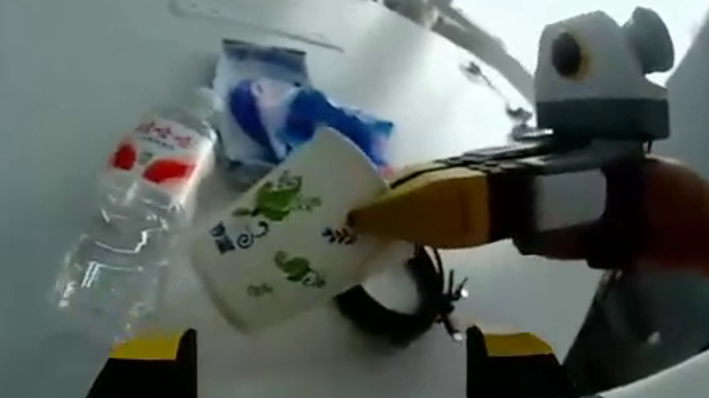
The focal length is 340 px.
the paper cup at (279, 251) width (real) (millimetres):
54
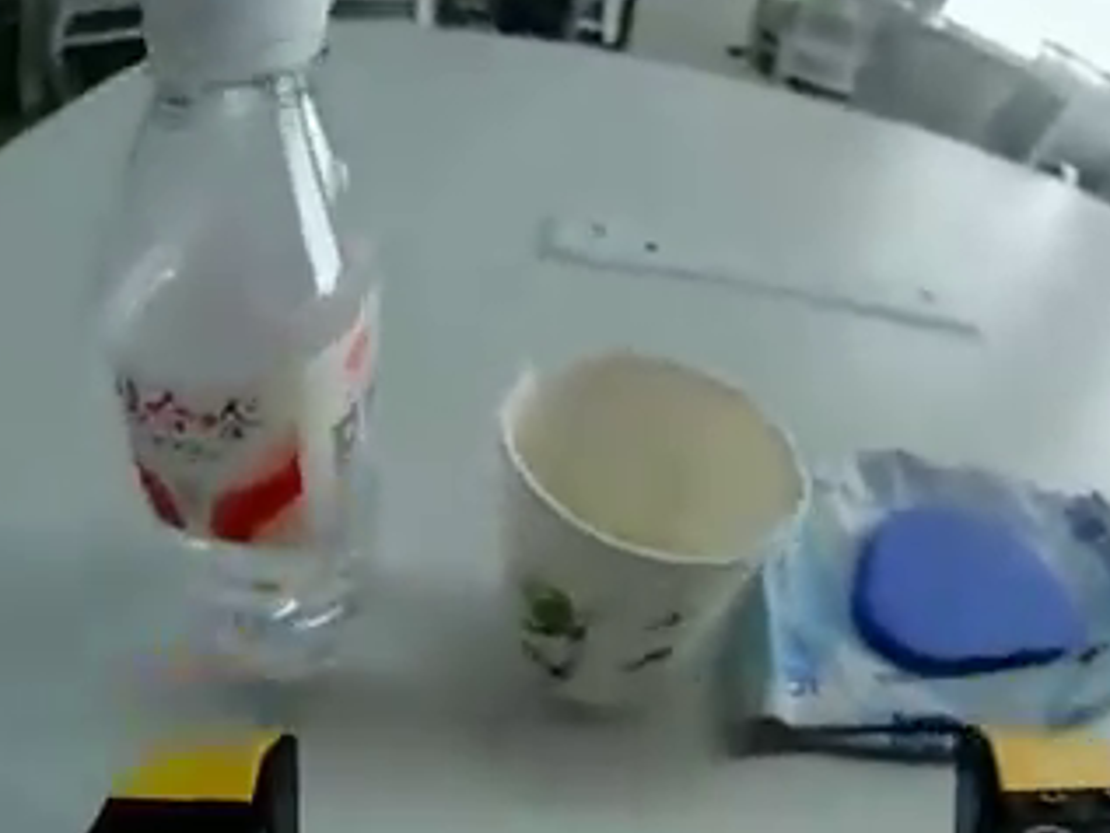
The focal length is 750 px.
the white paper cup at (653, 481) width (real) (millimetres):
66
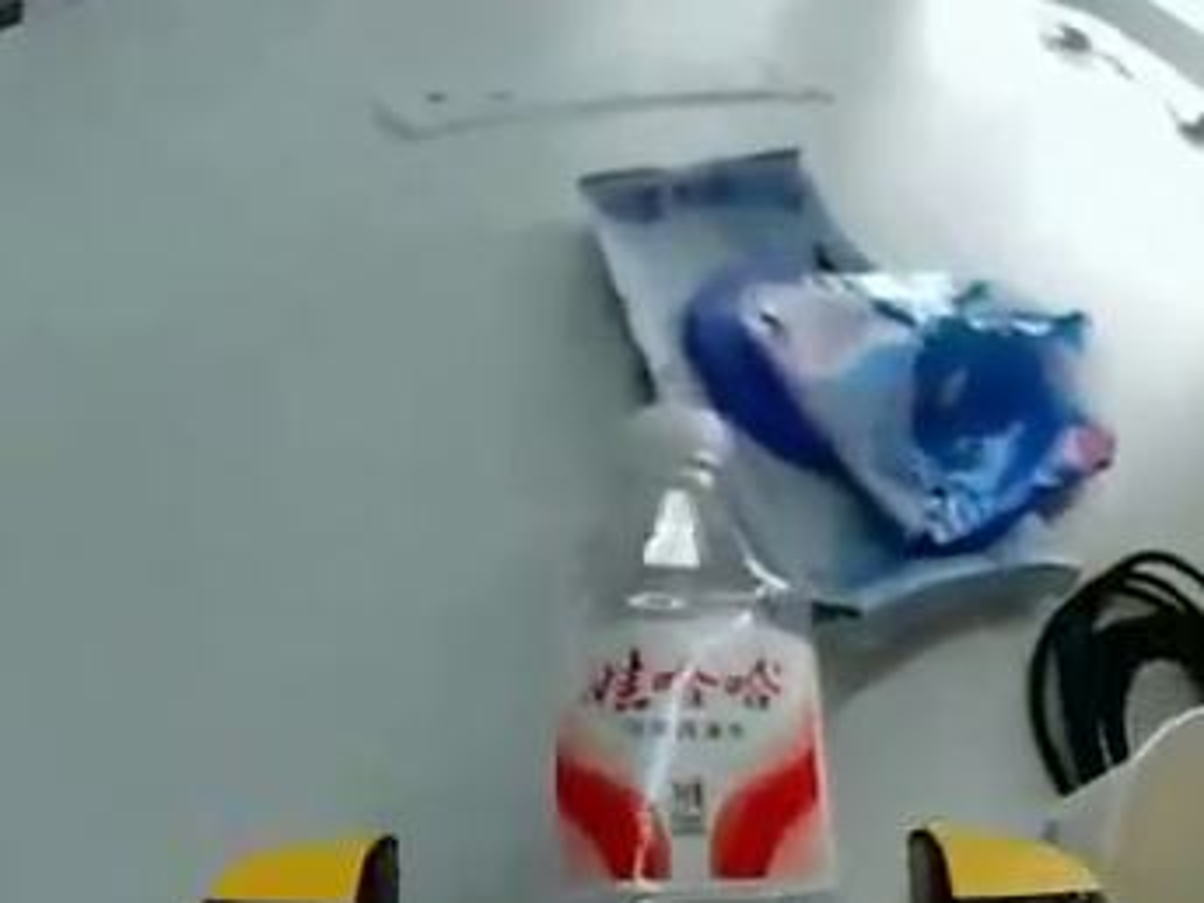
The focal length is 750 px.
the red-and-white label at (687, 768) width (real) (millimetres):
47
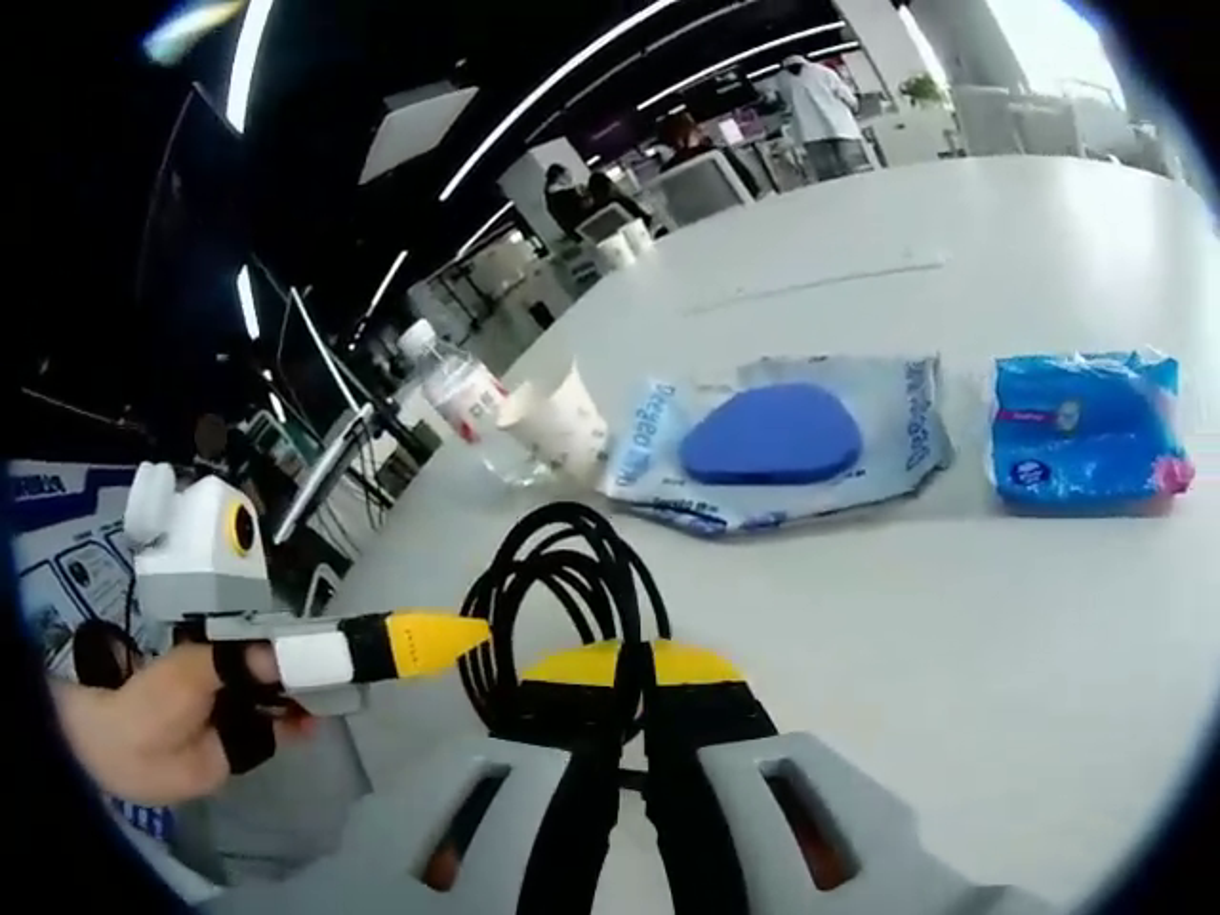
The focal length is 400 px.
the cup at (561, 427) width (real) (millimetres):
55
